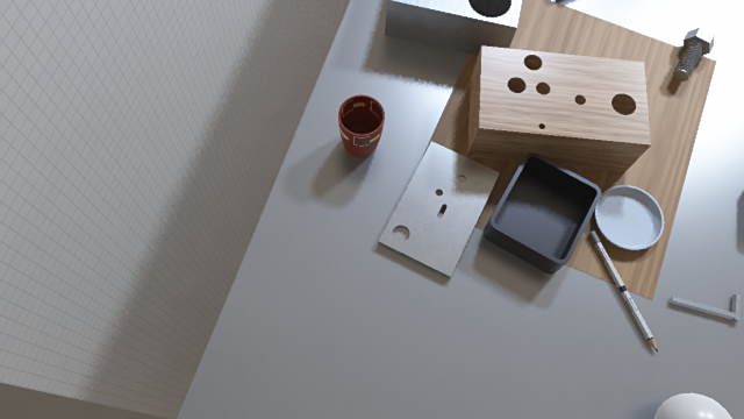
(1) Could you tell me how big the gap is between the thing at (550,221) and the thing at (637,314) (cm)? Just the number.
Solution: 1.1
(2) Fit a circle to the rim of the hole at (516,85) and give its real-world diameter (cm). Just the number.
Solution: 2.1
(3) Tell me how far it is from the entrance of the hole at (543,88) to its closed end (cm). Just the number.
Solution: 1.0
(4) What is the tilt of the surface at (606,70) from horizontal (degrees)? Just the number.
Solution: 0
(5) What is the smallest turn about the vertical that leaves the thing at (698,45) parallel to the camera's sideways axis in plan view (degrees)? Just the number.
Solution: 57
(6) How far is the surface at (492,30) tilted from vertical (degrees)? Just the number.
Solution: 0
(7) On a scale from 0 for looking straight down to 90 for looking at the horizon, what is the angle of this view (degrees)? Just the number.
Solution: 22
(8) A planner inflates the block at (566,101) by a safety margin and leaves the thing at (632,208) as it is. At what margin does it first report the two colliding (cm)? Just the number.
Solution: 2.3
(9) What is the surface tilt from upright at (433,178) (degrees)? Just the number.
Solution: 90
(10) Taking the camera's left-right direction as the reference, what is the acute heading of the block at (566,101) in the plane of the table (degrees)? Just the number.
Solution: 5
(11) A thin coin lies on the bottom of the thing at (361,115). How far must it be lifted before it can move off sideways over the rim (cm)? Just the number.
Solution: 5.7
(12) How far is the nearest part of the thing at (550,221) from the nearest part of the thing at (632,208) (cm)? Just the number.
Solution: 0.4
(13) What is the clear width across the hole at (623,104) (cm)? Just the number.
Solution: 2.7
